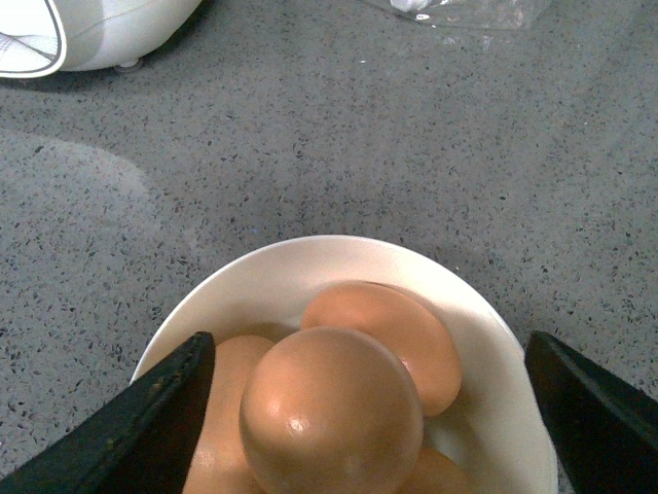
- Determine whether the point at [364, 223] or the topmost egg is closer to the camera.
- The topmost egg.
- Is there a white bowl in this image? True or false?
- True.
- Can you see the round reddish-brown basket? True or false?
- False.
